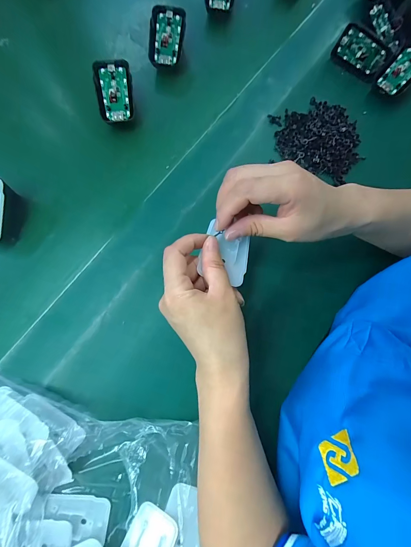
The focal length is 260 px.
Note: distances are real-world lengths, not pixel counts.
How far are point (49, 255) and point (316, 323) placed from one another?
12.76 inches

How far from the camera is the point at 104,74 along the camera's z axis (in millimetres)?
319

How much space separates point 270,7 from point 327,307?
46.3 cm

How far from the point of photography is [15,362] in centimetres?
27.1

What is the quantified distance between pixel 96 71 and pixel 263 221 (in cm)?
28.0

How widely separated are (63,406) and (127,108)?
34.3 centimetres

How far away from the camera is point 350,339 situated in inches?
8.35

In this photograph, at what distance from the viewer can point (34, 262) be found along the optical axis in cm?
30.9

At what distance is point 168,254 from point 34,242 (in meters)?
0.198

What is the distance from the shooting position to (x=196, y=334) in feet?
0.659

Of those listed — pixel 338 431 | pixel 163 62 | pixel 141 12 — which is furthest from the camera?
pixel 141 12

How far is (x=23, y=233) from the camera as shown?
1.014 feet

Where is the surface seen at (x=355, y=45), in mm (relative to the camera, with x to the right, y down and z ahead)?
(202, -308, 354)

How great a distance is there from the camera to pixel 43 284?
304 mm

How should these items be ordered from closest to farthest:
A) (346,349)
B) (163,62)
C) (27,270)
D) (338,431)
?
1. (338,431)
2. (346,349)
3. (27,270)
4. (163,62)

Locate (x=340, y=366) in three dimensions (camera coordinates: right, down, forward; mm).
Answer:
(106, 73, 205)

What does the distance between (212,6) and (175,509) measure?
0.614 m

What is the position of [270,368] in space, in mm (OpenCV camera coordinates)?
(76, 111, 306)

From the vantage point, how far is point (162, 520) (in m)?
0.251

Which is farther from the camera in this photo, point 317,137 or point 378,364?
point 317,137

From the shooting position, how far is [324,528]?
16.0cm

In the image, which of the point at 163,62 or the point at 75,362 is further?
the point at 163,62
